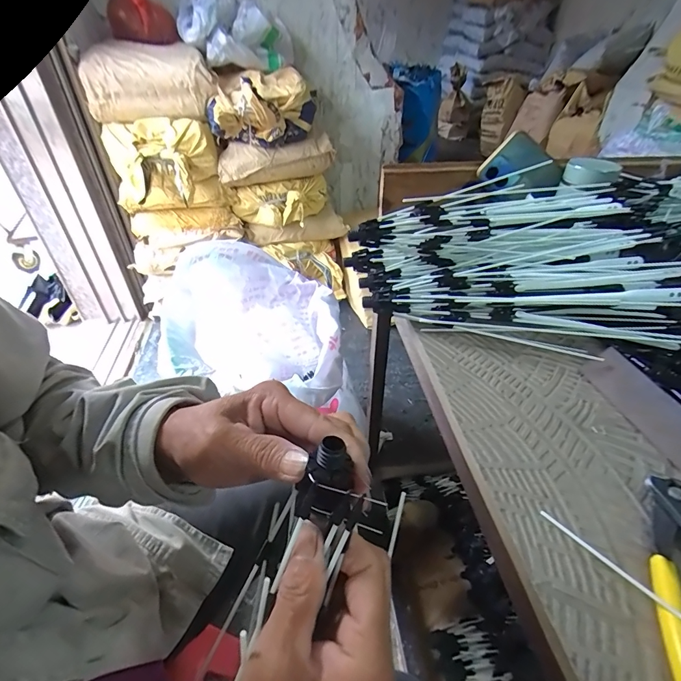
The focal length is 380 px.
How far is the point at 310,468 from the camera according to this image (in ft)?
0.610

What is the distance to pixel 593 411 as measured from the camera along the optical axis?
1.079ft

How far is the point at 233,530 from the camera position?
445mm

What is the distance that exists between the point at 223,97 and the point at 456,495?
4.915 ft

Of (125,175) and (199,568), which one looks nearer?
(199,568)

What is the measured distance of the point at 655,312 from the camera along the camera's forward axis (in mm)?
371

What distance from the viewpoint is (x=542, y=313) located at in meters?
0.381

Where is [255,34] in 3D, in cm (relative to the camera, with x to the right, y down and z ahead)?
(-33.8, -122.0, 152.6)

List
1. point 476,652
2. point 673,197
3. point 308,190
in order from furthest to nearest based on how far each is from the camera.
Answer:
point 308,190
point 476,652
point 673,197

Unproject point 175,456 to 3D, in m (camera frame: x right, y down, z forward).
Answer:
(-0.098, 0.069, 0.226)

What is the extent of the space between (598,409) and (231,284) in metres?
0.785

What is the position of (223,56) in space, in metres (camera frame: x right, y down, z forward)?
(-0.444, -1.073, 1.450)

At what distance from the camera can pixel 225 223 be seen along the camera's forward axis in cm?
162.3

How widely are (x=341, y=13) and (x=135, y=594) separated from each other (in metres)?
2.307

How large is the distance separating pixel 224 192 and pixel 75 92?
0.549 meters

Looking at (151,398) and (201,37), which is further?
(201,37)

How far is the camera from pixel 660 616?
8.19 inches

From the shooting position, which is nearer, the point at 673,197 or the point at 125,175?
the point at 673,197

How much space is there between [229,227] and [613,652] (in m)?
1.690

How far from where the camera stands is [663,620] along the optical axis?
206 millimetres

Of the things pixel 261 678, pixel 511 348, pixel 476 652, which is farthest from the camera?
pixel 476 652

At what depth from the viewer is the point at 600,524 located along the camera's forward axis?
25.3 cm

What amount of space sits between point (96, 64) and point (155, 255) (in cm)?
64.3
